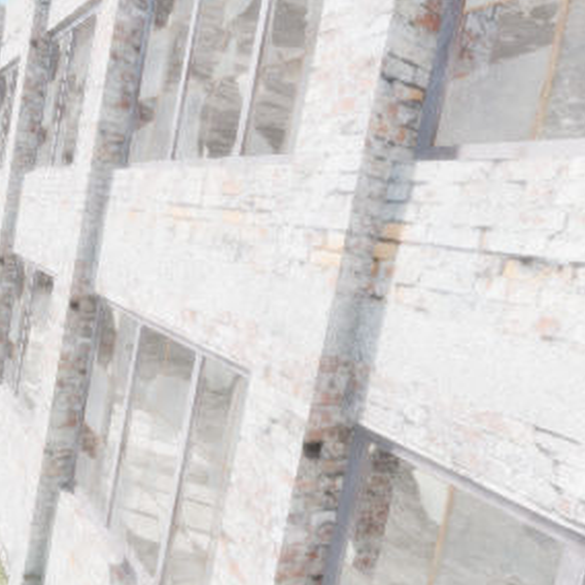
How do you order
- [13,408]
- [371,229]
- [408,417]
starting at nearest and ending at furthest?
[408,417] → [371,229] → [13,408]

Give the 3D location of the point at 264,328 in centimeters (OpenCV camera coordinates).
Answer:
(-16, 21, 371)

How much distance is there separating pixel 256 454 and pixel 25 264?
862cm

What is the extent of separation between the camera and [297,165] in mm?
3663

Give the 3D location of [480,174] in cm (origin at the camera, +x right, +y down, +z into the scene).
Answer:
(80, -49, 285)

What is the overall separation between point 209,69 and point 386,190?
9.55 metres

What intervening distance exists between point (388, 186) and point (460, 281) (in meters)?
0.71

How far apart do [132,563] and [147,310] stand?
2.20 m

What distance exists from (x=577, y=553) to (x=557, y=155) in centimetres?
152

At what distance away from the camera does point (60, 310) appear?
719cm

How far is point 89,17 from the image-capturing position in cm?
901

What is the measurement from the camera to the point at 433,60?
3.37 metres

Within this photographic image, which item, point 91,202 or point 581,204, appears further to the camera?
point 91,202

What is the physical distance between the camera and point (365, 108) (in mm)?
3240

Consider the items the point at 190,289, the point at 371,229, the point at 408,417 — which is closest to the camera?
the point at 408,417

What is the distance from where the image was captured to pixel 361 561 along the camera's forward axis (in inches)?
143

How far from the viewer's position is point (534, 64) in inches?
346

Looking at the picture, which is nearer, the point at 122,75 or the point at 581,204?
the point at 581,204

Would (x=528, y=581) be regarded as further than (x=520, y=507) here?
Yes

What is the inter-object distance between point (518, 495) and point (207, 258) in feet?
9.81

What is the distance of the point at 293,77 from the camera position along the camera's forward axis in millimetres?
11491

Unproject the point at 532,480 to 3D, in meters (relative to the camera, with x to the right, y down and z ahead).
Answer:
(0.88, 0.70, 2.43)

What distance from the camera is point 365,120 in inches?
127
